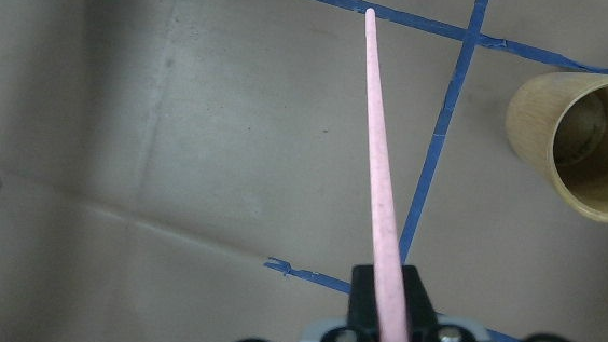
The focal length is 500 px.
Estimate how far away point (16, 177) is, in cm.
47.1
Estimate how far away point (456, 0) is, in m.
0.40
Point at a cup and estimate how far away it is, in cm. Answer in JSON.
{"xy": [607, 137], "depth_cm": 38.1}
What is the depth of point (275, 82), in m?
0.43
